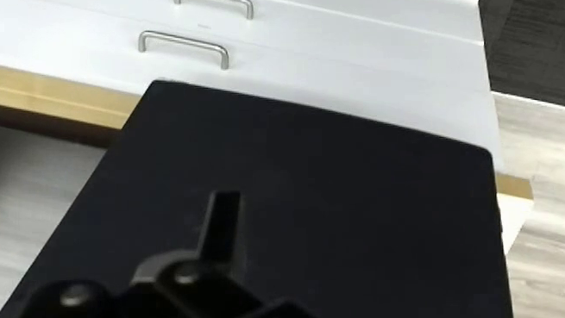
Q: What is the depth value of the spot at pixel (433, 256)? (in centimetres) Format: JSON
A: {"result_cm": 46.0}
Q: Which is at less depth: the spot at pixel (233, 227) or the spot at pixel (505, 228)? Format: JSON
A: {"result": "spot at pixel (233, 227)"}
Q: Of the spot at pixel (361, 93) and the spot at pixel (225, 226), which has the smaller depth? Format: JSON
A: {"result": "spot at pixel (225, 226)"}
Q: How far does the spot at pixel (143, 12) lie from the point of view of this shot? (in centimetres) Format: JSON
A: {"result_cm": 83.7}
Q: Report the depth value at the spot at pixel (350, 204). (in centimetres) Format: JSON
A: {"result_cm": 48.9}
